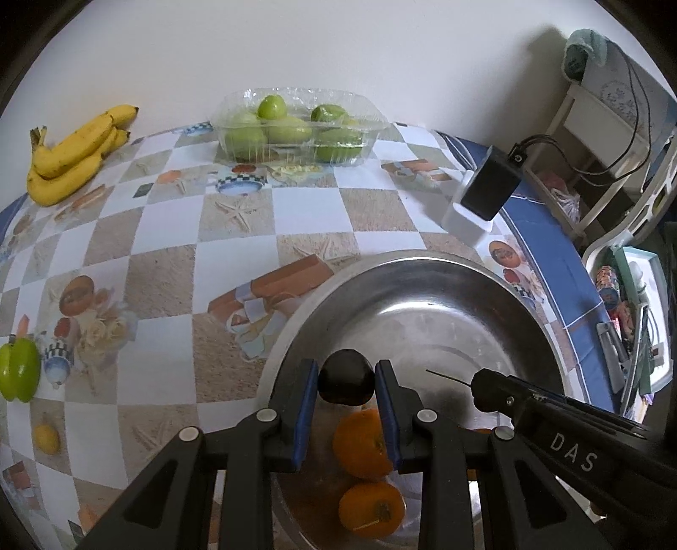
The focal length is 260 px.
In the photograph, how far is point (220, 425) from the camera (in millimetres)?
131

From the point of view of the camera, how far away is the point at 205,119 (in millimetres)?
287

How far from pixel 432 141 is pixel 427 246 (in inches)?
10.09

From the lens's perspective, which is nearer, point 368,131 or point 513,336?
point 513,336

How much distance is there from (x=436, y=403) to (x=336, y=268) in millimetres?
125

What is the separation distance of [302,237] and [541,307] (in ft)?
0.87

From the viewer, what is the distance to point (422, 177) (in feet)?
0.96

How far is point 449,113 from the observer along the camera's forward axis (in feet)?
1.19

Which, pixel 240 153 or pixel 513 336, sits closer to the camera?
pixel 513 336

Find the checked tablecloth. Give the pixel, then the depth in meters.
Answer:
(169,236), 0.183 meters

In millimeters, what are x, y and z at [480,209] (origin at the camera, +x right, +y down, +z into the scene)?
(137, -88, 222)

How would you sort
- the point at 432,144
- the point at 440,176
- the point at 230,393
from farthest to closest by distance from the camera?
the point at 432,144, the point at 440,176, the point at 230,393

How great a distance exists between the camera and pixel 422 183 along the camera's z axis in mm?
284

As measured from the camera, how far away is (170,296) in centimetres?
16.1

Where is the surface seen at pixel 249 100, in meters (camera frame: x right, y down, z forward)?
(-0.122, -0.258, 0.251)

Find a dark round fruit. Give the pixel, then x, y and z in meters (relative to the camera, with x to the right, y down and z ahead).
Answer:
(346,377), at (0.002, 0.038, 0.119)

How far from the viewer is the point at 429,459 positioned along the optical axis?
0.06 m

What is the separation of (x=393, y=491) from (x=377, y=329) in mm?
108

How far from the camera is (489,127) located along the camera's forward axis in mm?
392
